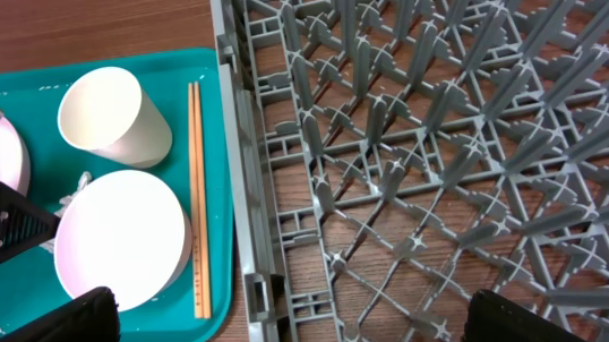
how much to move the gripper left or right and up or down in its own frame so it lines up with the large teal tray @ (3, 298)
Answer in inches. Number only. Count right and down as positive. [-11.3, 7.5]
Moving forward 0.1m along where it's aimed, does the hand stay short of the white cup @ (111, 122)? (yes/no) yes
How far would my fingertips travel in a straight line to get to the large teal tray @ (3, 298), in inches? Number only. 15.7
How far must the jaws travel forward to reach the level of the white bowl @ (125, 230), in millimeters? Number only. 220
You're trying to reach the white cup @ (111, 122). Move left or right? left
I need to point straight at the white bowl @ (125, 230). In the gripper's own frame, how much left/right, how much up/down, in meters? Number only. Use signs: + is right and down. [-0.159, 0.122]
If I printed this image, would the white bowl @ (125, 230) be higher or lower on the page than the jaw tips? higher
